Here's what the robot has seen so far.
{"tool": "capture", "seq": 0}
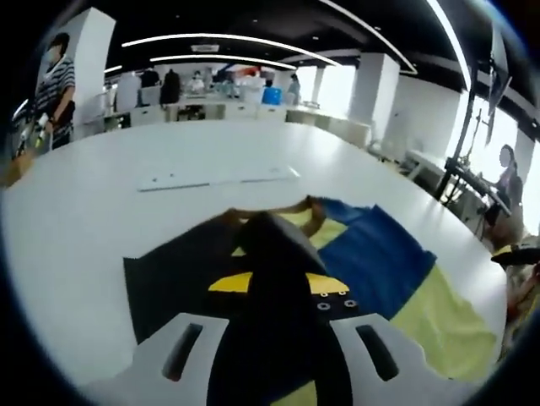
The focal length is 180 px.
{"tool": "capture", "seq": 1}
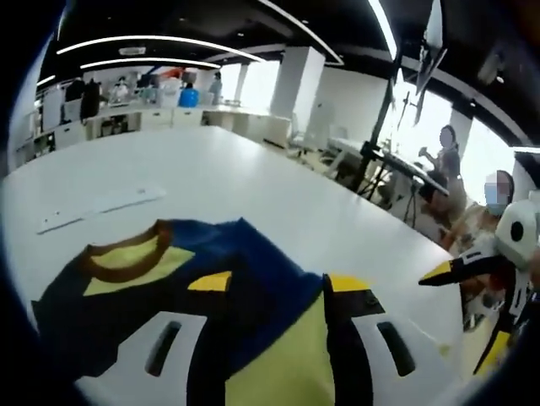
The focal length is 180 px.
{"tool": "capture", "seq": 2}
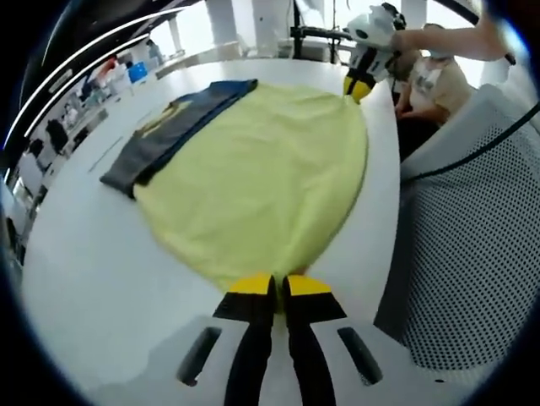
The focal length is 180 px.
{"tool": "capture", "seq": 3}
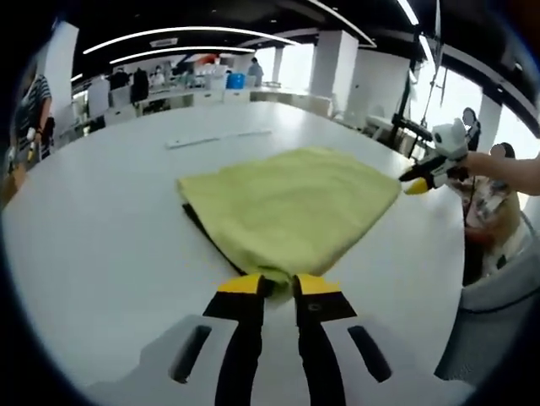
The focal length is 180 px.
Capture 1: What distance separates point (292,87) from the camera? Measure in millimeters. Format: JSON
{"value_mm": 3318}

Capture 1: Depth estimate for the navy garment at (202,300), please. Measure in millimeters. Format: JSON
{"value_mm": 77}

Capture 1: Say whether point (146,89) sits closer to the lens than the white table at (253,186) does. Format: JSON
{"value": false}

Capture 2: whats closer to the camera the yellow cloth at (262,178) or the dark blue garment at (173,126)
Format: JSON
{"value": "yellow cloth"}

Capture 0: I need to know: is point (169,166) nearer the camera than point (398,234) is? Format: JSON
{"value": false}

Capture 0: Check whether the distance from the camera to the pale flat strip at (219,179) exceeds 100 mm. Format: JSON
{"value": true}

